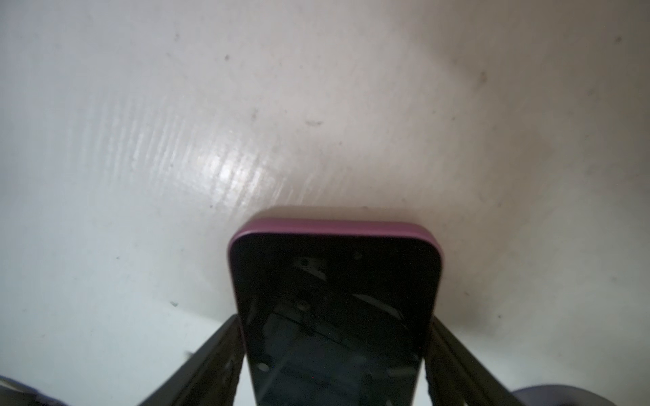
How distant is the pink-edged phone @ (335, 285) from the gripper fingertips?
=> 3.1 centimetres
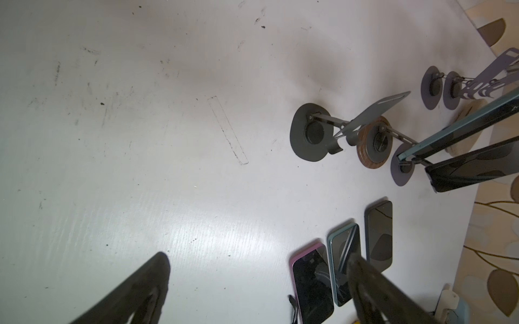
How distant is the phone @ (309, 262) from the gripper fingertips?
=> 24.2 centimetres
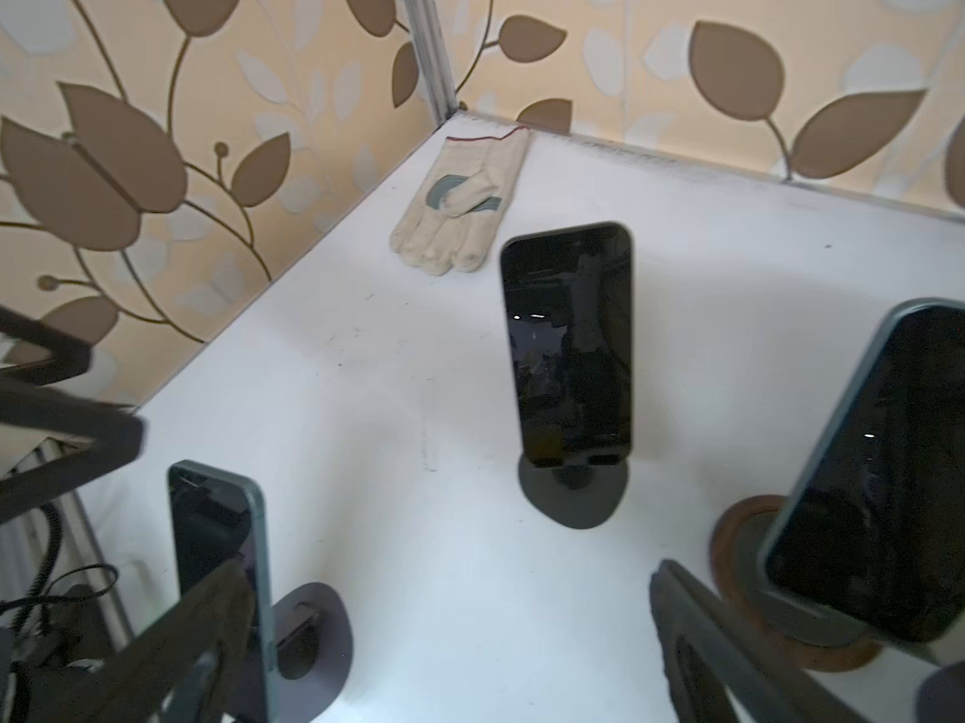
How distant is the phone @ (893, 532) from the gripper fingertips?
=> 21.8 centimetres
